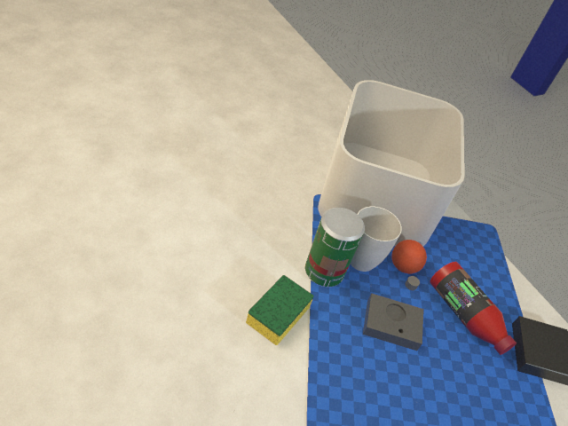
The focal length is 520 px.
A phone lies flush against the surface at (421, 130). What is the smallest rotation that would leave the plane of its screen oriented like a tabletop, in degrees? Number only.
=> 90
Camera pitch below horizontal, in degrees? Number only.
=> 45
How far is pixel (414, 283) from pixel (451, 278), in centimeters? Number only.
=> 6
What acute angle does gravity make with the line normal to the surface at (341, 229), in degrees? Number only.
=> 0
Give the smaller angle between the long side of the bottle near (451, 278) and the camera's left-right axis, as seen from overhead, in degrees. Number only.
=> 61
